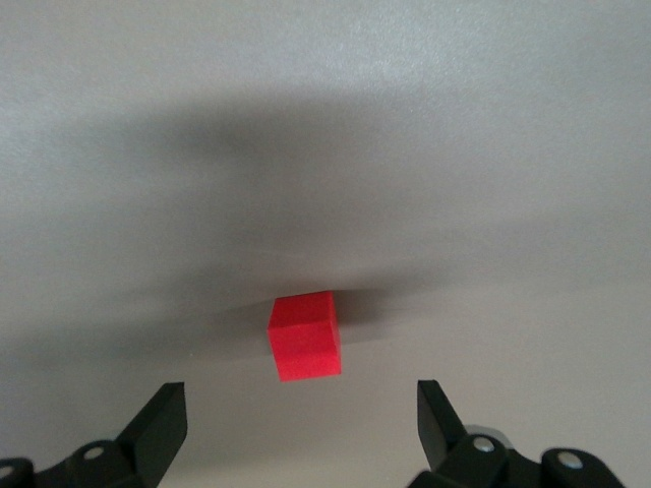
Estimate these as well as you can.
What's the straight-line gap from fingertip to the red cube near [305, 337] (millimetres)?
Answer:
49
